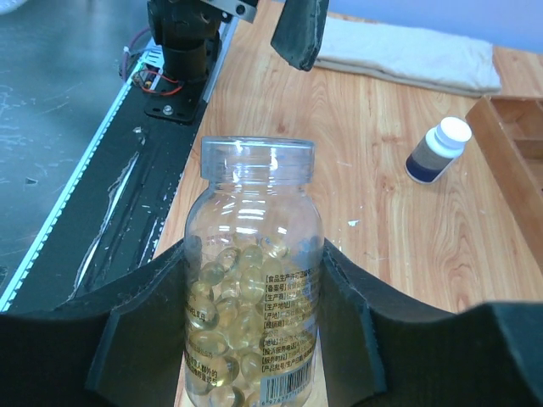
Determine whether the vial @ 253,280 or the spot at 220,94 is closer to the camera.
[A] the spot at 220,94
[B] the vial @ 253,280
B
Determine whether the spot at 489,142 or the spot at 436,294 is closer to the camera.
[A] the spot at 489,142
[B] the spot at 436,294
B
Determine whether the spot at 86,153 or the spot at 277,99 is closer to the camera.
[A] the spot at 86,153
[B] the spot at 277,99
A
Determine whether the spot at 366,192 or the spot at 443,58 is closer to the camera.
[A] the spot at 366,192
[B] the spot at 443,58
A
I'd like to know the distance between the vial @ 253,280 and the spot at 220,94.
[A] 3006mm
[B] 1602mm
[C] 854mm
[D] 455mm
D
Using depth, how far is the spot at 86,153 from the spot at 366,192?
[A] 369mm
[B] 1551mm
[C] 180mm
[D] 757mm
A
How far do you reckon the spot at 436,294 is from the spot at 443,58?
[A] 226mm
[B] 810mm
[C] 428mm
C
